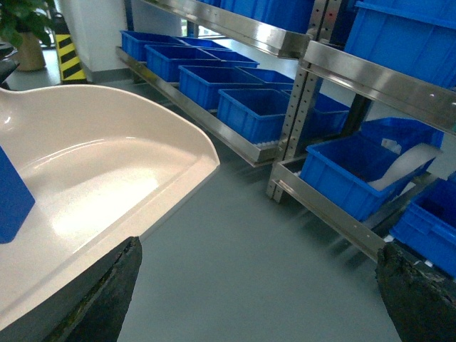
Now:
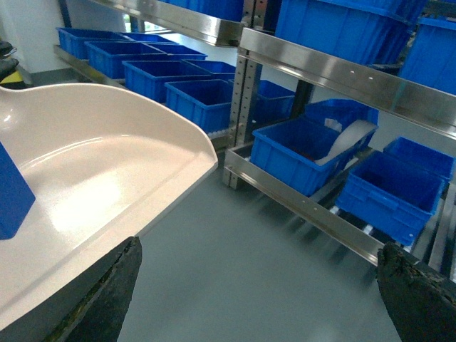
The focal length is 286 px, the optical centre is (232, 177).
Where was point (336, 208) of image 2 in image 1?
[391, 237]
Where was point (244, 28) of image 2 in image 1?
[310, 41]
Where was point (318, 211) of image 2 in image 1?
[371, 239]
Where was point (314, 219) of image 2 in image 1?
[365, 246]
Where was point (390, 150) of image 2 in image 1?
[454, 179]
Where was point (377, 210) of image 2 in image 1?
[440, 246]
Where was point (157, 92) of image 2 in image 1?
[210, 99]
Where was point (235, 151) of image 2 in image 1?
[284, 164]
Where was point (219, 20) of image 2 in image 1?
[283, 31]
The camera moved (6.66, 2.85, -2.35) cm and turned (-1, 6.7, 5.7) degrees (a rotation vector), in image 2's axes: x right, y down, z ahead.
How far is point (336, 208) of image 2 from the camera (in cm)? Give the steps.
In image 1: (391, 237)
Lens distortion: small
Without the rotation = (391, 237) rotated by (1, -6.7, -5.7) degrees = (354, 215)
Parallax in x = 354 − 336 = 18 px
Pixels from centre = 354 − 232 = 122 px
Depth = (focal length × move right − pixels from centre × move ahead) / parallax = (286 × 6.66 − 122 × (-2.35)) / 18 = (1904.76 − (-286.7)) / 18 = 2191.46 / 18 = 121.7 cm
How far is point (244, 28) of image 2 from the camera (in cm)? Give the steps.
In image 1: (310, 41)
Lens distortion: small
Without the rotation = (310, 41) rotated by (1, -6.7, -5.7) degrees = (262, 33)
Parallax in x = 262 − 244 = 18 px
Pixels from centre = 262 − 232 = 30 px
Depth = (focal length × move right − pixels from centre × move ahead) / parallax = (286 × 6.66 − 30 × (-2.35)) / 18 = (1904.76 − (-70.5)) / 18 = 1975.26 / 18 = 109.7 cm
